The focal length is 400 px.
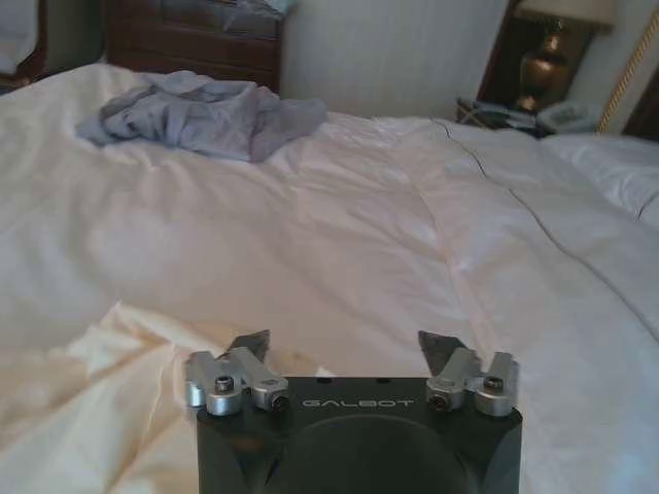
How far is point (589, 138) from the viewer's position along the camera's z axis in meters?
1.386

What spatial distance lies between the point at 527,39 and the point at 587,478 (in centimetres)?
325.5

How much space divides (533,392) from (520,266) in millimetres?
229

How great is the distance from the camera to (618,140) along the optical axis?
4.514 ft

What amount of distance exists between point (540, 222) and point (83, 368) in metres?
0.703

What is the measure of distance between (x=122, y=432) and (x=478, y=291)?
44.7 cm

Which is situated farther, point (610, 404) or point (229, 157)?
point (229, 157)

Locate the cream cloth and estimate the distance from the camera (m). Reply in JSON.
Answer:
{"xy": [104, 402], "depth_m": 0.303}

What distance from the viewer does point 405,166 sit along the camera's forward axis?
1.026m

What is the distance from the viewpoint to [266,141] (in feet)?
3.143

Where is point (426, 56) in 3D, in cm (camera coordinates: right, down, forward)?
(78.6, -149.1, 308.4)

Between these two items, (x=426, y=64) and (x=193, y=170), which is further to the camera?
(x=426, y=64)

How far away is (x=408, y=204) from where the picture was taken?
2.609 feet

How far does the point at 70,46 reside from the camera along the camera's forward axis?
2607mm

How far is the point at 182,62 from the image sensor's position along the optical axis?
2640 mm

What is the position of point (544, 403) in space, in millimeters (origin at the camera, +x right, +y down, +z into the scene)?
(208, 146, 378)

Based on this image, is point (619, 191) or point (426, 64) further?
point (426, 64)

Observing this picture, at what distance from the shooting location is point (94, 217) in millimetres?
598
